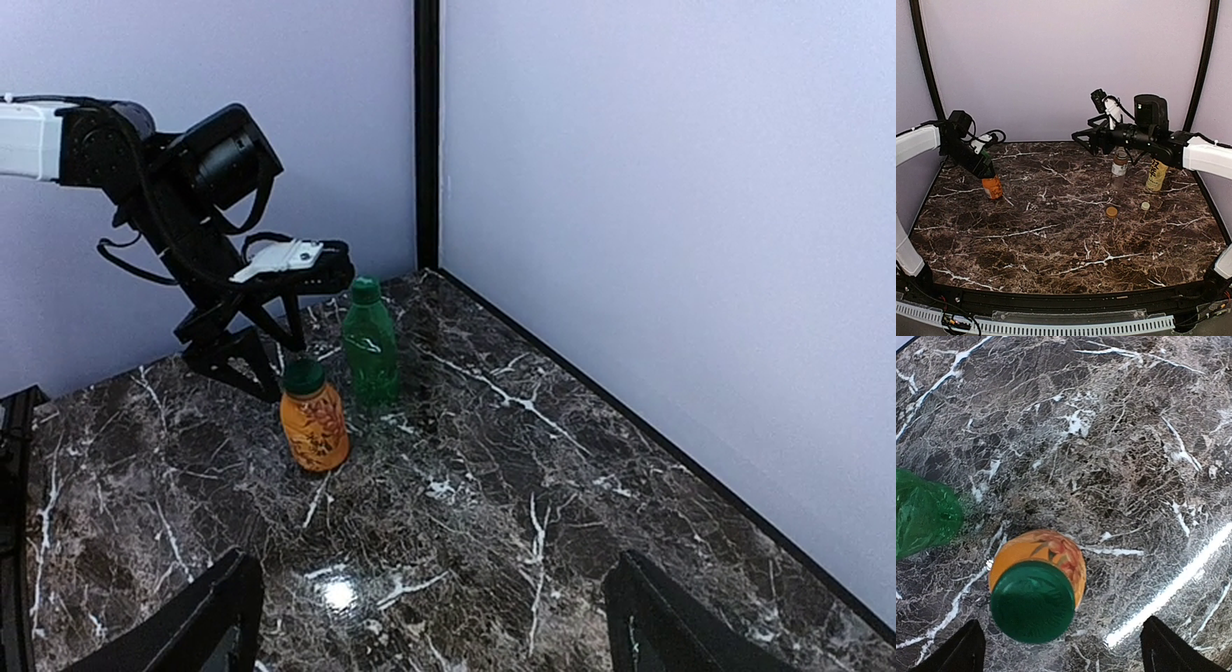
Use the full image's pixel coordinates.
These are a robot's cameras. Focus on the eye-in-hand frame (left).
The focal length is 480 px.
Prompt: Work out how far left or right the slim green bottle at <371, 352> is from the claw.
[A] 7.0 cm to the left
[B] 7.0 cm to the right
Response: [A] 7.0 cm to the left

Prompt: Quick one: fingertip distance to the orange bottle at <315, 427>?
[A] 263.0 cm
[B] 37.2 cm
[C] 71.4 cm
[D] 137.0 cm
Response: [B] 37.2 cm

